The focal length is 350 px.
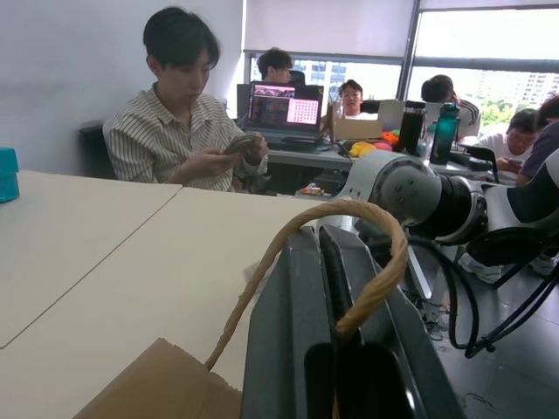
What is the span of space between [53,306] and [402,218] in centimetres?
39.8

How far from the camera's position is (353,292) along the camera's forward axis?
6.4 centimetres

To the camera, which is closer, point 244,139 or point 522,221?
point 522,221

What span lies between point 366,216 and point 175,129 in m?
1.023

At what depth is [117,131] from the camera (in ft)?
3.114

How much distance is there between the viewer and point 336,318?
63mm

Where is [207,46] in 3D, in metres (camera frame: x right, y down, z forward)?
(-0.191, -0.455, 0.935)

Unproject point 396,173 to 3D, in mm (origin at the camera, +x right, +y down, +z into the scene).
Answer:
(103, -34, 298)

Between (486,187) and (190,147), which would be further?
(190,147)

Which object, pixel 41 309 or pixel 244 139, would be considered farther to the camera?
pixel 244 139

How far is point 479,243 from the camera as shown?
32.4cm

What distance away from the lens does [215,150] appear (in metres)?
0.953

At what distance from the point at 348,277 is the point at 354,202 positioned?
27 mm

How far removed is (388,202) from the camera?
0.993ft

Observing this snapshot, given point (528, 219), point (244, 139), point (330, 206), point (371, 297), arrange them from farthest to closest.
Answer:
point (244, 139) > point (528, 219) > point (330, 206) > point (371, 297)

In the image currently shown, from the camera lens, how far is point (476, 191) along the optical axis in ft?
1.068

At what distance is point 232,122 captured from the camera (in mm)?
1192

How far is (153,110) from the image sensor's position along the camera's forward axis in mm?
981

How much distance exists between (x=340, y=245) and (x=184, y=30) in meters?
0.993

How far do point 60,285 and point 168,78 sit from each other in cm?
69.5

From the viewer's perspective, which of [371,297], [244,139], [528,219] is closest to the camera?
[371,297]

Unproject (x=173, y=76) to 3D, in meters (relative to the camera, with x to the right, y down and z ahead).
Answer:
(-0.287, -0.377, 0.946)
